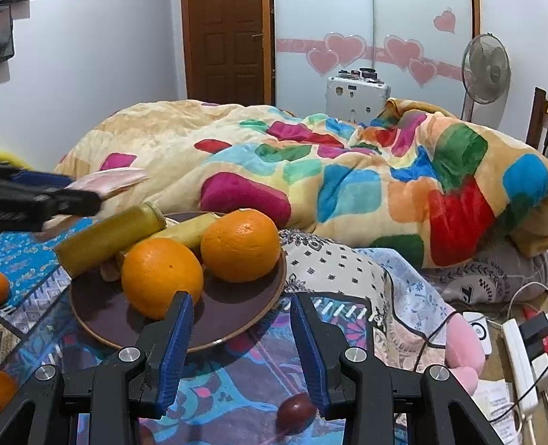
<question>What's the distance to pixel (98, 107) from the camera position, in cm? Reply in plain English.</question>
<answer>The z-distance from the camera to pixel (98, 107) is 152 centimetres.</answer>
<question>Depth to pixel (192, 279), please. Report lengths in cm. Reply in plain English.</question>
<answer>The distance between the lens and pixel (192, 279) is 20 centimetres.</answer>
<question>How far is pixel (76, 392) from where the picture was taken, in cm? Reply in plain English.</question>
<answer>Seen from the camera, pixel (76, 392) lies at a depth of 5 centimetres.</answer>
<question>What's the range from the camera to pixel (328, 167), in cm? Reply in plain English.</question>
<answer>Looking through the camera, pixel (328, 167) is about 54 centimetres away.</answer>
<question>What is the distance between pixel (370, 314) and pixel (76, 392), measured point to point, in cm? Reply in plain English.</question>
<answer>The estimated distance from pixel (76, 392) to pixel (370, 314) is 22 centimetres.</answer>
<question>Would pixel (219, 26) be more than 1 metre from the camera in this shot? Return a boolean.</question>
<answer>True</answer>
